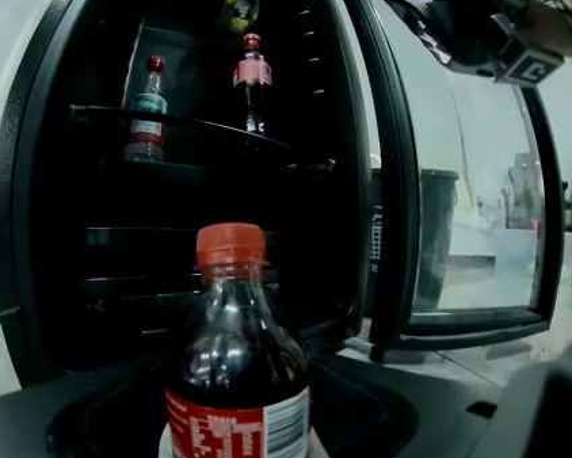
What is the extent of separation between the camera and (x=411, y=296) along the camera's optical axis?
0.23m

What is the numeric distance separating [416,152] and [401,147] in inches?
0.91

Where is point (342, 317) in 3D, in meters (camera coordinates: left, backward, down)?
(-0.074, -0.247, 0.109)

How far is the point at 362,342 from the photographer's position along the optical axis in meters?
0.27

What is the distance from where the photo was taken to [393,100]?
22.8 cm

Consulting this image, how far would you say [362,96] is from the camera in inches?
10.95

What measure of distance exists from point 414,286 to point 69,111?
38.1 cm

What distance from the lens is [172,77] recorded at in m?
0.37

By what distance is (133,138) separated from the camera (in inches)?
9.43

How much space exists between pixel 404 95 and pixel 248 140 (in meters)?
0.20

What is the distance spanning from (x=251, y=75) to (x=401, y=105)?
201mm

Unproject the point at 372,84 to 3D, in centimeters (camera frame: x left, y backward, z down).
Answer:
(-12.0, -24.6, -18.9)

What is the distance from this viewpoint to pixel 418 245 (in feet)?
0.75

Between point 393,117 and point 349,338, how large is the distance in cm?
28.8

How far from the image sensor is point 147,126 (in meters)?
0.25

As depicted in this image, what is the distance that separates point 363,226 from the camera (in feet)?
0.88

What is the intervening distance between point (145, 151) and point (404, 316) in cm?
41.1

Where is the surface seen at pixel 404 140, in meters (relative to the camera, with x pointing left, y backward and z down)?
(-0.140, -0.227, -0.103)
